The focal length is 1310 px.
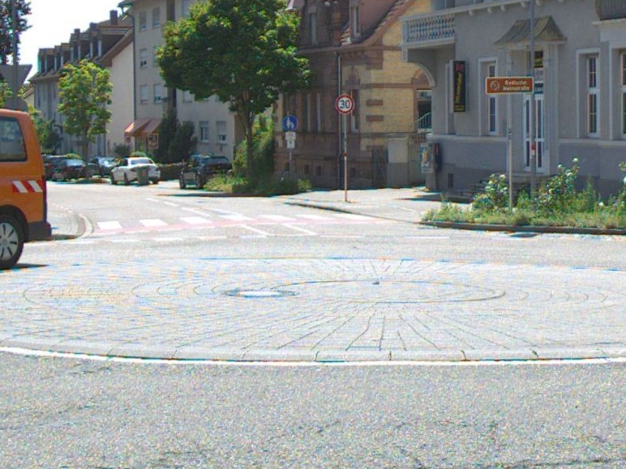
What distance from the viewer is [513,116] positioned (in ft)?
126

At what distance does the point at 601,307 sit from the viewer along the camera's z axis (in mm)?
11915

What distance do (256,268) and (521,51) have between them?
23.9m

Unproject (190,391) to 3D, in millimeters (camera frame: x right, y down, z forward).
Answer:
(-699, 863, 7736)

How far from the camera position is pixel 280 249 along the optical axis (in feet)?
67.1

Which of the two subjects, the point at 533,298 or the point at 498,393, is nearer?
the point at 498,393

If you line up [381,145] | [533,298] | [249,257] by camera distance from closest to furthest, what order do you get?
[533,298], [249,257], [381,145]

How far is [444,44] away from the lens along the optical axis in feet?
140

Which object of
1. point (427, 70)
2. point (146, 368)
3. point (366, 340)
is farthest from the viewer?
point (427, 70)

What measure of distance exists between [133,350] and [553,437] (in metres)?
3.46

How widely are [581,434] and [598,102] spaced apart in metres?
29.6

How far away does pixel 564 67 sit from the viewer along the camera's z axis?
118 ft

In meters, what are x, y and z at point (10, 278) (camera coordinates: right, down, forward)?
(-3.31, 0.45, 14.79)

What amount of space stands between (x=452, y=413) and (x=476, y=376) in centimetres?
98

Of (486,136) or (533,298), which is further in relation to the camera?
(486,136)

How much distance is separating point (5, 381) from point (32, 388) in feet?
0.75

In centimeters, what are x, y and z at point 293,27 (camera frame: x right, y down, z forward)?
(-86, -844, 5579)

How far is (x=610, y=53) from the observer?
32.8 metres

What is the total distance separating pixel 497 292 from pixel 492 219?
1266cm

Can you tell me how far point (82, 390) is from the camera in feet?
25.8

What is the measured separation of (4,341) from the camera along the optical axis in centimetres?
962

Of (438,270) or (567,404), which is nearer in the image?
(567,404)

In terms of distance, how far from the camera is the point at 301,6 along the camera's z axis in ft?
197
